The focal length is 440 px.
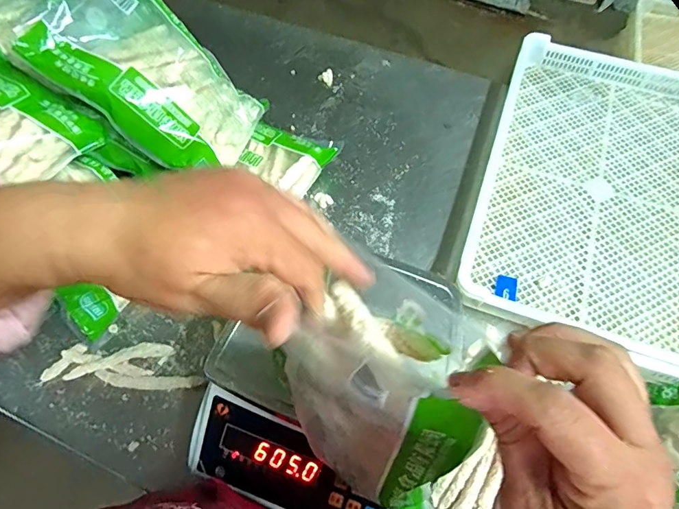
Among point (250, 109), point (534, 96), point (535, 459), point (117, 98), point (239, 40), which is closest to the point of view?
point (535, 459)

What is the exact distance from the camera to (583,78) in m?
0.894

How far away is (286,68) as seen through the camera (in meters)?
0.935

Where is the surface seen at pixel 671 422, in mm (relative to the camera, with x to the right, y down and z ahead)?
(314, 158, 414)

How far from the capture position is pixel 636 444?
0.615ft

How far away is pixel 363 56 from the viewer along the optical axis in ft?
3.122

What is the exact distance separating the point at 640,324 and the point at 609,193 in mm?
240

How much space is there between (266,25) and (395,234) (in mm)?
603

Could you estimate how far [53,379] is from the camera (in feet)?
2.108

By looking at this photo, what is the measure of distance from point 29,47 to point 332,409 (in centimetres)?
56.2

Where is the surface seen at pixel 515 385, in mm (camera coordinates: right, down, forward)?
(77, 58, 194)

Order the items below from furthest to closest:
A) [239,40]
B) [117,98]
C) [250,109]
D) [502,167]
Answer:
[239,40]
[502,167]
[250,109]
[117,98]

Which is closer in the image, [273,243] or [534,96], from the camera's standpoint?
[273,243]

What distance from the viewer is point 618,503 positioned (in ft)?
0.579

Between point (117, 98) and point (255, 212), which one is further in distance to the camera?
point (117, 98)

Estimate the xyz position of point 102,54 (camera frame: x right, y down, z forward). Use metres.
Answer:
(-0.308, -0.260, 0.584)

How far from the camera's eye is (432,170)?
0.807 m

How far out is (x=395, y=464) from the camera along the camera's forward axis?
1.070ft

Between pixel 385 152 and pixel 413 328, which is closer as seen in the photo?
pixel 413 328

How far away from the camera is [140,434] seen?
1.995 feet

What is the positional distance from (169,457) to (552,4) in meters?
2.804

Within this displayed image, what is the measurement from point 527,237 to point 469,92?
358 millimetres

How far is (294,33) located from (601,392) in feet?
3.229
